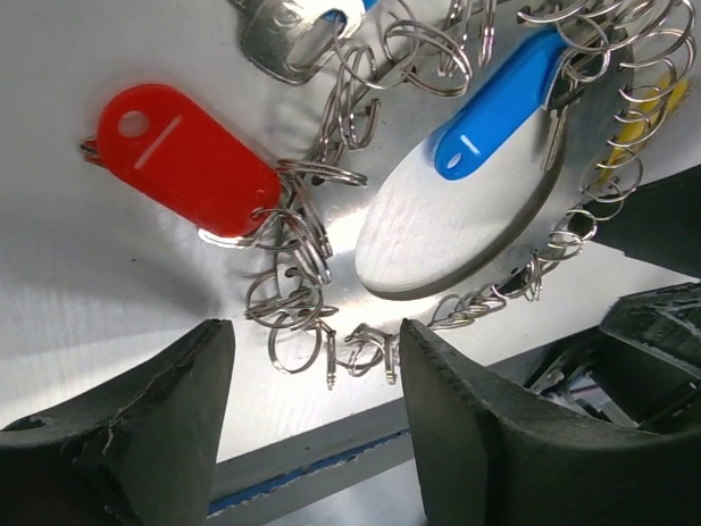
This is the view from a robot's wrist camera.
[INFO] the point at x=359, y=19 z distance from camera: 107 mm
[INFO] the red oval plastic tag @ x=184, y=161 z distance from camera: 104 mm
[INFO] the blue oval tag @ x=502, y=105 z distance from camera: 144 mm
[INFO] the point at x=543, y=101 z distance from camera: 151 mm
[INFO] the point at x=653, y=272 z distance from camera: 387 mm
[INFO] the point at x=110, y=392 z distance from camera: 85 mm
